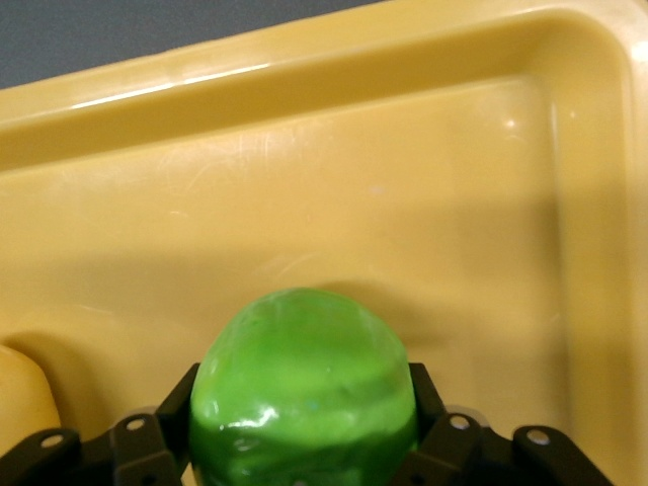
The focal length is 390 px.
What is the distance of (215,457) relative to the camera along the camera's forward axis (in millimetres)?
108

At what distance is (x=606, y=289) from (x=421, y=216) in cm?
7.1

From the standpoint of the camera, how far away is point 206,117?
15.4 cm

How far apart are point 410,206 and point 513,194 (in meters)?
0.04

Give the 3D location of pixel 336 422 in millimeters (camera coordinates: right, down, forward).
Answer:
(3, 49, 106)

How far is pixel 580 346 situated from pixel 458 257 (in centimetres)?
5.8

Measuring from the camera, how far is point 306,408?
0.11 meters

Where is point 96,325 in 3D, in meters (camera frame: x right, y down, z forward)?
(-0.109, 0.038, 0.184)

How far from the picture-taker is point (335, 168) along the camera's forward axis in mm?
159

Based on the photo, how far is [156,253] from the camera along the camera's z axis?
0.572 ft

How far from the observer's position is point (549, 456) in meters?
0.09

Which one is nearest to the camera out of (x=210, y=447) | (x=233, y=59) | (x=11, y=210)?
(x=210, y=447)

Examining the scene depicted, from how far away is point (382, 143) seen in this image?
0.15m

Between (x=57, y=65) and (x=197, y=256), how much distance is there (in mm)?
103

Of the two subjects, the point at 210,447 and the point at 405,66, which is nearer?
the point at 210,447

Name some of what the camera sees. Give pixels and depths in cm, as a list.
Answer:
- apple (303, 390): 10.8 cm

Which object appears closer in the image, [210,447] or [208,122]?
[210,447]

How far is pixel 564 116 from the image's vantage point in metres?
0.14
